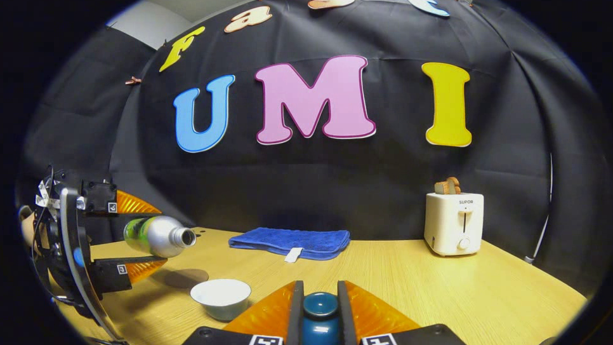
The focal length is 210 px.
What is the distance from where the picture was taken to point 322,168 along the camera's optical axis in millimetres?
618

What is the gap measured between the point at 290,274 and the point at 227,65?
2.910 feet

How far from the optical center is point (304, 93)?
60.8 centimetres

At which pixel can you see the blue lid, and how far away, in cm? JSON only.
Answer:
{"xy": [318, 319], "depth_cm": 8.6}

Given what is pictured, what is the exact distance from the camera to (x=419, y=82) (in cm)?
48.4

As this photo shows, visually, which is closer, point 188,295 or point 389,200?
point 188,295

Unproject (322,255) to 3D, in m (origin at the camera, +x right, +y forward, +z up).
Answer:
(0.037, 0.460, -0.231)

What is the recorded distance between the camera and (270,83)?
644mm

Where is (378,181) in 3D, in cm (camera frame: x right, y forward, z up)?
(21.0, 56.5, -2.7)

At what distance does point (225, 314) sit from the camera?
172 millimetres

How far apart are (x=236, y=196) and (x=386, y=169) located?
53.5 cm

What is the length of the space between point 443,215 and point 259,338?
0.433 meters

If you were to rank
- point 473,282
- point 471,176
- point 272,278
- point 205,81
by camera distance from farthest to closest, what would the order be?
point 205,81 > point 471,176 > point 272,278 > point 473,282

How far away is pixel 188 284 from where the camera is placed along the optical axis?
287 millimetres

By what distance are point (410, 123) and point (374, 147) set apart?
13.6cm

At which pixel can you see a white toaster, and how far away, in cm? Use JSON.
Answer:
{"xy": [454, 223], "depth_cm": 32.6}

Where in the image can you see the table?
(482, 304)

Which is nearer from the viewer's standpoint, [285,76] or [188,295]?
[188,295]

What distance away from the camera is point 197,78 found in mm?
761

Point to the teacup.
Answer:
(221,297)

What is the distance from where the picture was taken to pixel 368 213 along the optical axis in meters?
0.584
